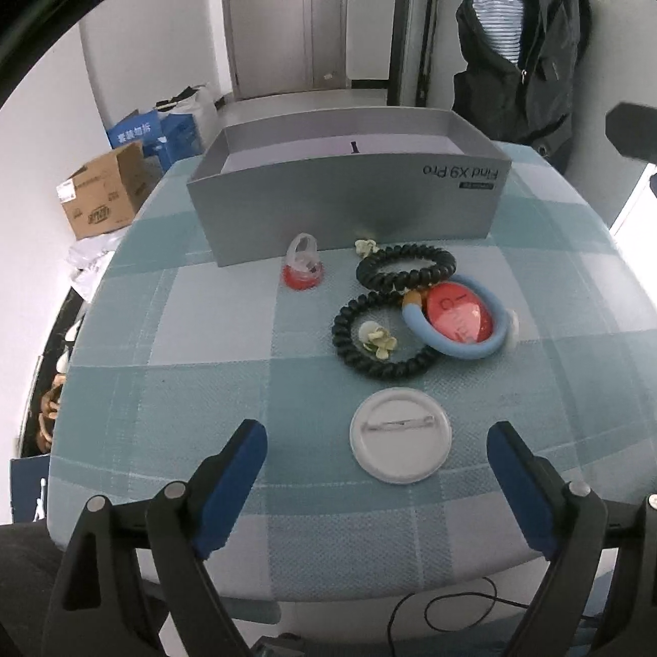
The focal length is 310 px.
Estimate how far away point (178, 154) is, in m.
0.833
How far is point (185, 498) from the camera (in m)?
0.065
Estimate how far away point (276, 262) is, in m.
0.178
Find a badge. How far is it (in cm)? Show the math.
Location: (400, 435)
Edge pixels: (349, 436), (452, 436)
Apparent size = 452 - 349 = 103 px
Real size ≈ 4.3 cm
Depth = focal length × real size / apparent size = 310 × 4.3 / 103 = 12.9 cm
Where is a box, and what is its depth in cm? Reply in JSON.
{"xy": [345, 201], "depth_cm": 15.9}
